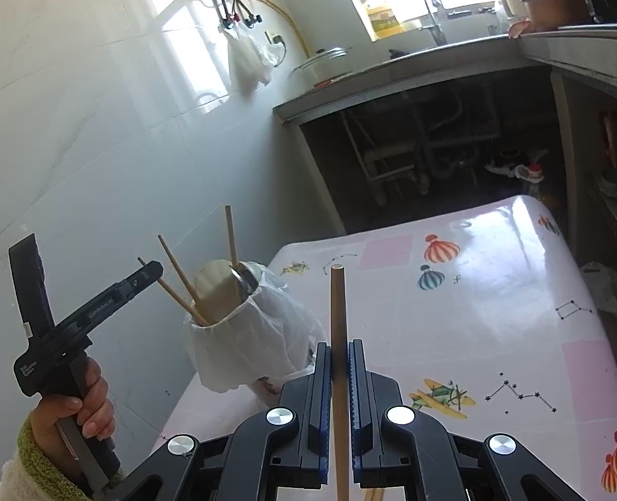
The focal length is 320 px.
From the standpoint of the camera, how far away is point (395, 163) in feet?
5.460

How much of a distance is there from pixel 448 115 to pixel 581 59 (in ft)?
3.221

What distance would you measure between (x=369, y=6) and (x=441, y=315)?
1625mm

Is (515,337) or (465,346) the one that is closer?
(515,337)

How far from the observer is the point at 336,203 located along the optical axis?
4.761ft

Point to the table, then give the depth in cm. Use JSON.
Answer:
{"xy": [494, 308], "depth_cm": 34.9}

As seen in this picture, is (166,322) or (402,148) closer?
(166,322)

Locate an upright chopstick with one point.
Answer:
(338, 297)

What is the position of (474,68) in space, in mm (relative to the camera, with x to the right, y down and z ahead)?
(515, -610, 832)

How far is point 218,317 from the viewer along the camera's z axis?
1.090 ft

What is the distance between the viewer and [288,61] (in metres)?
1.327

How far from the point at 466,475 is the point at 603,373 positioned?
300 millimetres

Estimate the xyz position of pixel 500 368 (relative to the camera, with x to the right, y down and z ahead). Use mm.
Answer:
(200, 122, 280)

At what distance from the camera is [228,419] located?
396 millimetres

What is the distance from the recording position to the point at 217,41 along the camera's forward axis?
96.5cm

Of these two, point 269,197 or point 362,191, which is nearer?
point 269,197

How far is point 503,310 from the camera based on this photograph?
0.340m

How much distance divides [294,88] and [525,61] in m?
0.974

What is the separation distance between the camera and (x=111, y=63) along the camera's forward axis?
63.4cm
